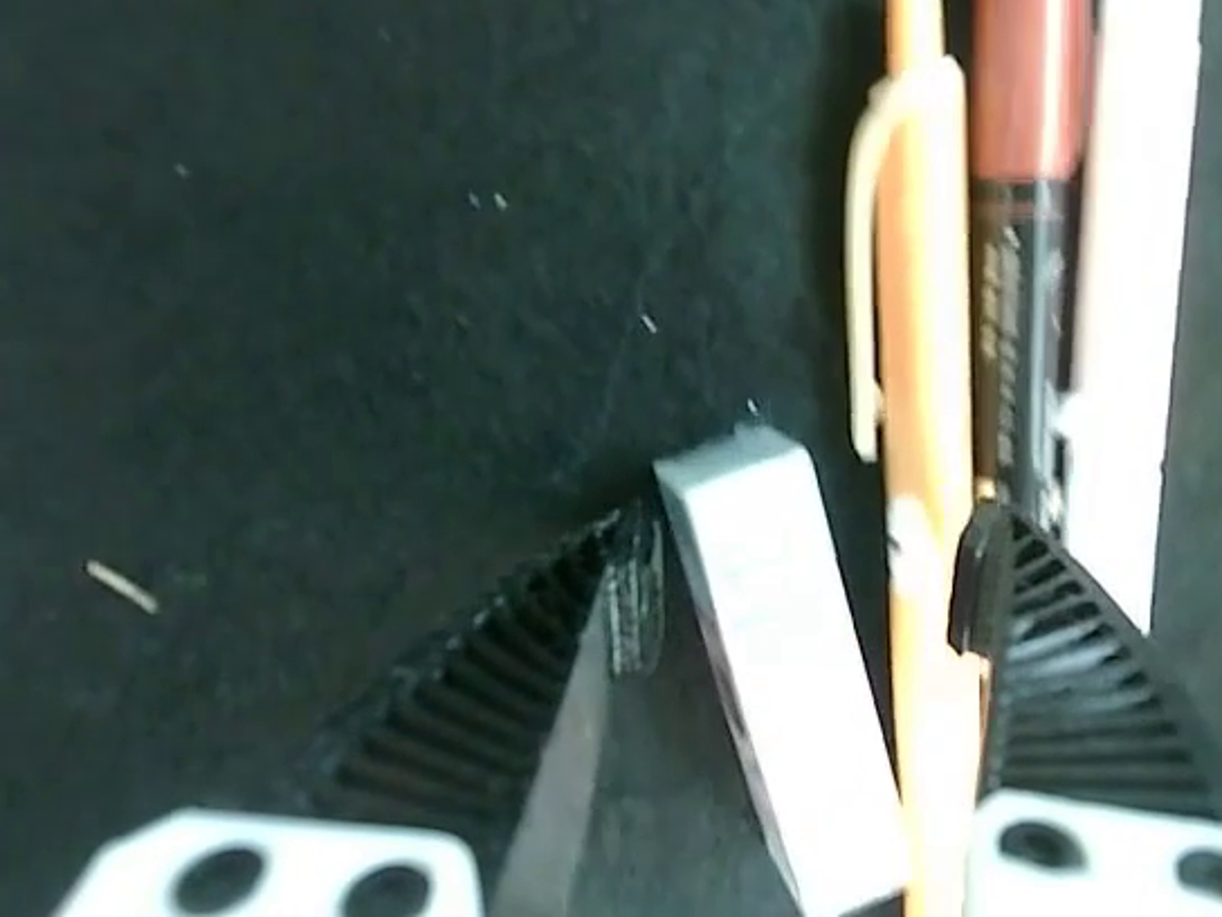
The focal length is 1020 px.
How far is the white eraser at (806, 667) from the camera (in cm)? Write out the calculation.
Actual size ≈ 1.9 cm
Edges: (722, 692), (860, 652)
Size in the image = √((860 − 722)² + (692 − 652)²) = 144 px
Distance = focal length × actual size / size in the image = 1020 × 1.9 / 144 = 13.5 cm
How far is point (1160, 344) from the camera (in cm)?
15.1
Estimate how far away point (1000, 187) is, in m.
0.14
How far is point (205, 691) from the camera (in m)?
0.13
